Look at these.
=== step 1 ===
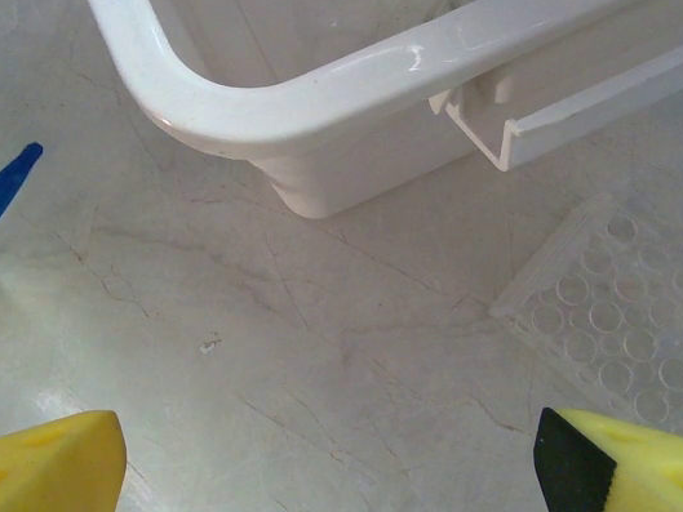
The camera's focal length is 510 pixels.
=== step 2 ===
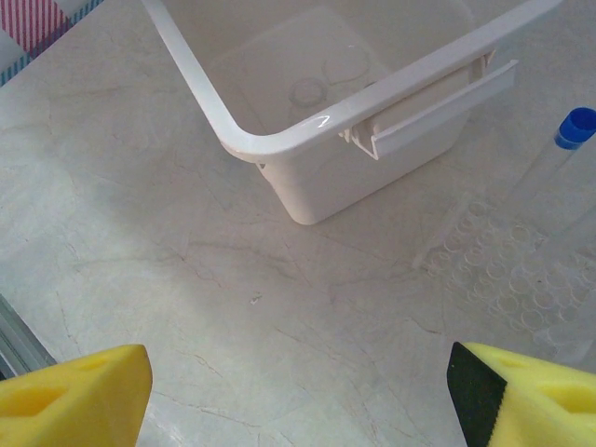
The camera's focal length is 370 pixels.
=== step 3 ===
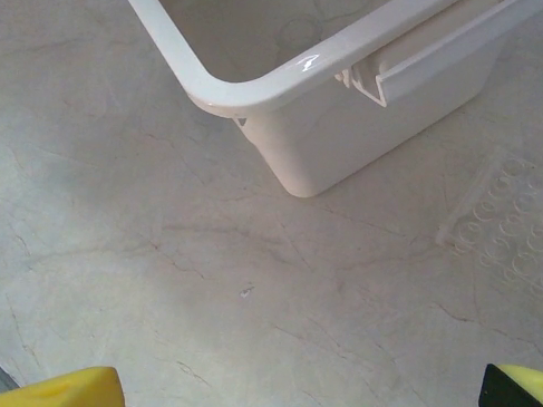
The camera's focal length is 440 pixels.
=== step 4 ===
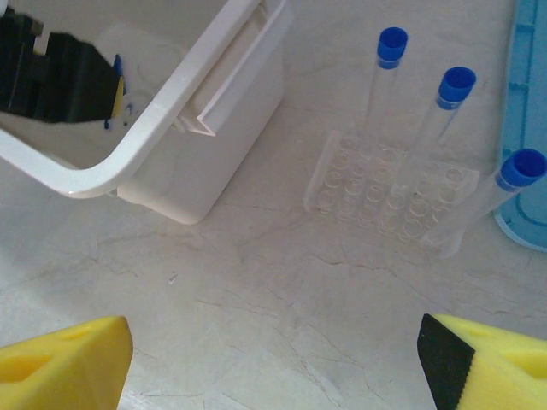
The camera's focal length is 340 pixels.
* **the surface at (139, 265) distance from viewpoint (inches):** 13.3
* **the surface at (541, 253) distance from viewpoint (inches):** 11.2
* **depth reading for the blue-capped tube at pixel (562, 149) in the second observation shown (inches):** 7.9
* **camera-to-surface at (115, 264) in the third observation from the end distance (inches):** 15.1
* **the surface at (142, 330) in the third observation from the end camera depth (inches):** 13.8
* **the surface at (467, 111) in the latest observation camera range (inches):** 13.3
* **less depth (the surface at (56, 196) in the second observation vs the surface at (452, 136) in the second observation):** surface at (452, 136) in the second observation
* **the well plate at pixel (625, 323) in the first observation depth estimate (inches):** 9.4
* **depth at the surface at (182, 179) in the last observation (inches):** 10.0
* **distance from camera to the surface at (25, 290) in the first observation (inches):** 10.7
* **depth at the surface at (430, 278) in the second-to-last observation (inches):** 12.2
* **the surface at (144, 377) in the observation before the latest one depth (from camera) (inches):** 12.9
